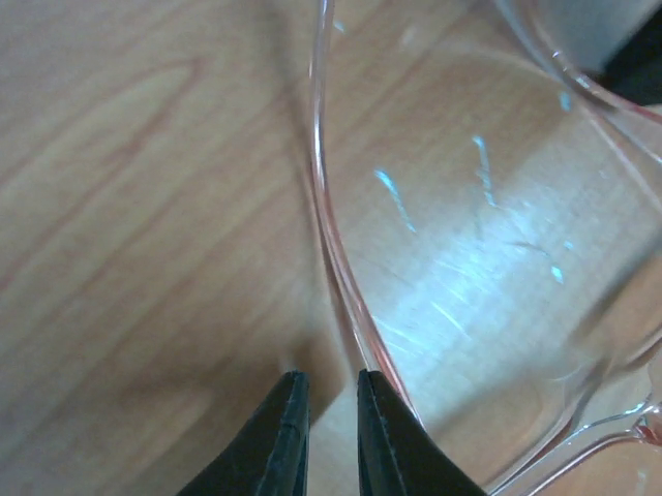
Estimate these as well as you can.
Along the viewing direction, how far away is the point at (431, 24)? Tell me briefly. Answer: The point at (431, 24) sits 4.4 in from the camera.
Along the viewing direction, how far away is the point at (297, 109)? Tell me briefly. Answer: The point at (297, 109) sits 3.9 in from the camera.
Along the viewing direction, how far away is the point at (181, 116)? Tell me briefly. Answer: The point at (181, 116) sits 3.6 in from the camera.
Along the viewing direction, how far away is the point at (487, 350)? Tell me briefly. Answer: The point at (487, 350) sits 4.7 in from the camera.
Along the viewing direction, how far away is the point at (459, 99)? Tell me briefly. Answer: The point at (459, 99) sits 4.5 in from the camera.
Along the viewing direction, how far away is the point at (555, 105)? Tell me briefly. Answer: The point at (555, 105) sits 4.9 in from the camera.
